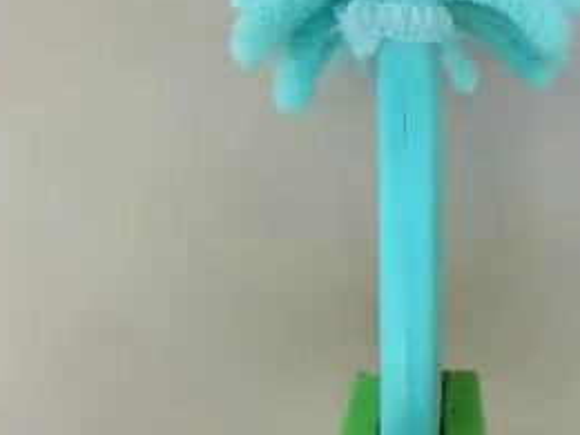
[request] How far is the spot at pixel x=226, y=126 located from the spot at pixel x=1, y=355, in millimetres? Tell me briefly.
[reply] ~147 mm
[request] What's the camera depth reading for the spot at pixel x=424, y=79, in millimetres? Answer in a sentence.
[reply] Its depth is about 109 mm.
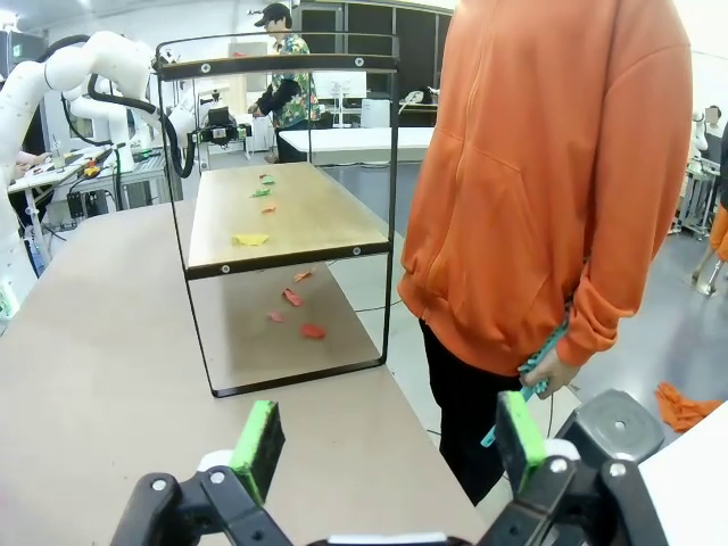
[request] How far is the spot at pixel x=92, y=374 located from the spot at pixel x=267, y=337, in millimetres? Tell me briefly.
[reply] ~247 mm
[request] What's the camera depth reading for the spot at pixel x=259, y=240, in millimetres? Answer in a sentence.
[reply] Its depth is about 408 mm.
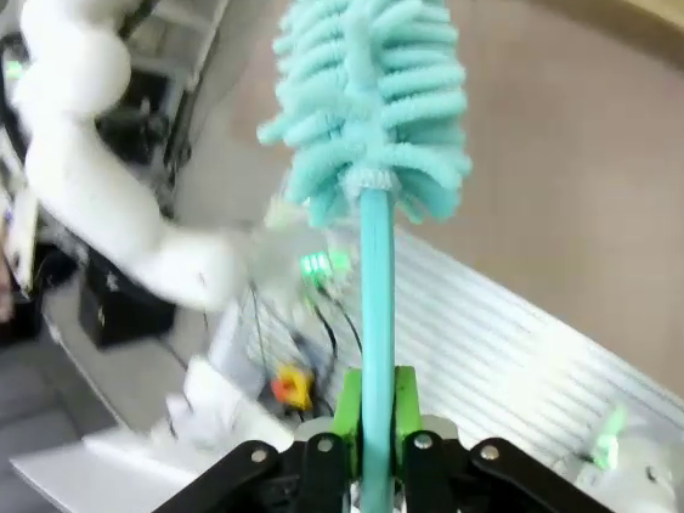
[request] How far is the spot at pixel x=270, y=66 located from the spot at pixel x=3, y=314, in millimetres? Tell me briefly.
[reply] ~2030 mm
[request] What's the camera depth reading for the spot at pixel x=256, y=67, in millimetres? Answer in a sentence.
[reply] Its depth is about 820 mm.
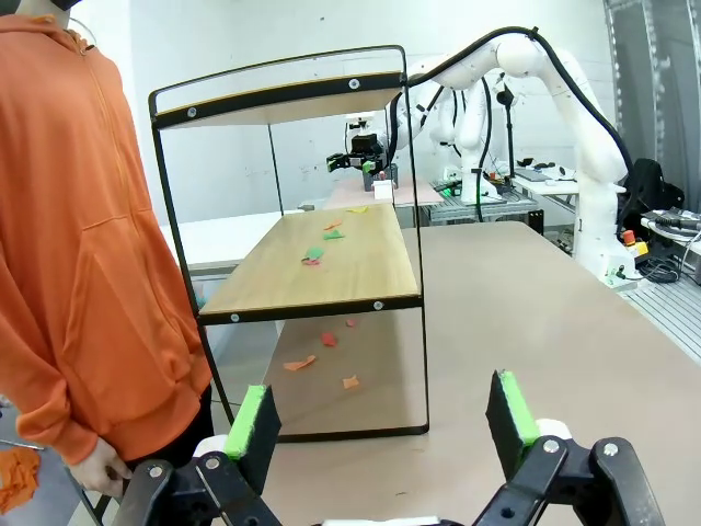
[request] How far is the spot at pixel x=464, y=158 located from the spot at pixel x=584, y=351, in millimetres? Tell me briefly.
[reply] ~1722 mm
[request] What's the camera depth reading for the spot at pixel x=209, y=309, in millimetres? Answer in a sentence.
[reply] Its depth is about 347 mm.
